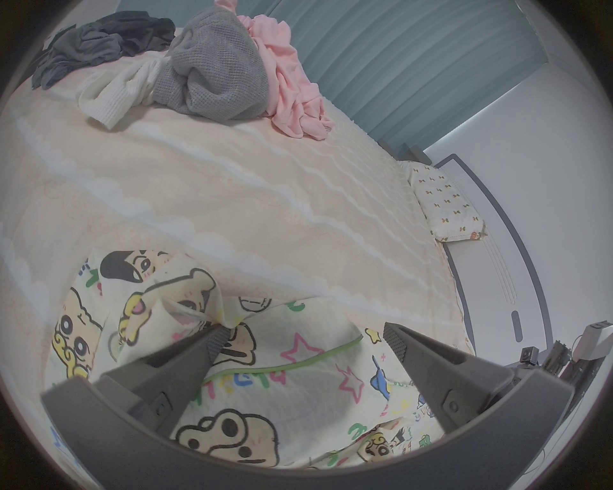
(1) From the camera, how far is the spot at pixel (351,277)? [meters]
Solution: It's 0.168 m away.
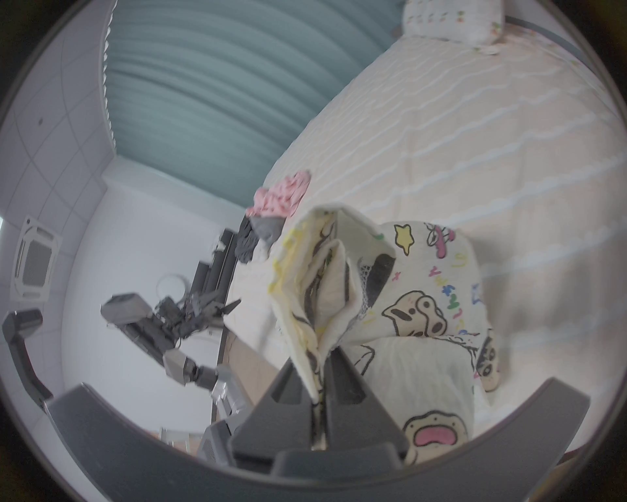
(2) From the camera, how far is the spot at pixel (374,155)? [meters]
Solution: It's 0.357 m away.
